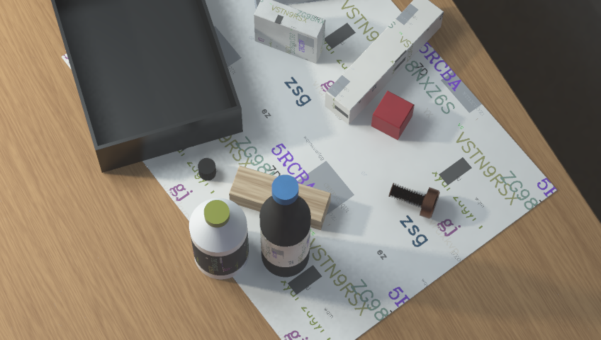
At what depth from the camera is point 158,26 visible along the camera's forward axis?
2.07 m

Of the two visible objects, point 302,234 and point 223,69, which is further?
point 223,69

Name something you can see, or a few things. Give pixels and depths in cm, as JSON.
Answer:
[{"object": "bolt", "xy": [417, 198], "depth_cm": 195.7}, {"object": "box", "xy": [383, 59], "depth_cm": 200.5}]

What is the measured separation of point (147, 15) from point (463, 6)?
825mm

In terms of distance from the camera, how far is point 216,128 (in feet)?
6.49

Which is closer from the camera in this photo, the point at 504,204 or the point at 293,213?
the point at 293,213

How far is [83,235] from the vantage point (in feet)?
6.44

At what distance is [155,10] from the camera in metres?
2.08

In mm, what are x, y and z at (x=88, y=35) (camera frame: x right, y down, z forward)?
(-278, -176, 2061)

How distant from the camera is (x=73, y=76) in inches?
77.16

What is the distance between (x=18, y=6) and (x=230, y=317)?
515mm

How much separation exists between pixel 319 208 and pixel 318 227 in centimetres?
2.7

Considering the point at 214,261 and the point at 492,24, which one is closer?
the point at 214,261

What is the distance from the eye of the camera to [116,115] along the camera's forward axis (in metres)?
2.02

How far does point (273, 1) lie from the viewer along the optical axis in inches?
78.73

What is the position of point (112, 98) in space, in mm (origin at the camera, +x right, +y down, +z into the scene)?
(-243, -93, 2028)

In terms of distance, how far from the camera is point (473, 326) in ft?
6.31

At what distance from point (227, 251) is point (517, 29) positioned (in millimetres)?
891
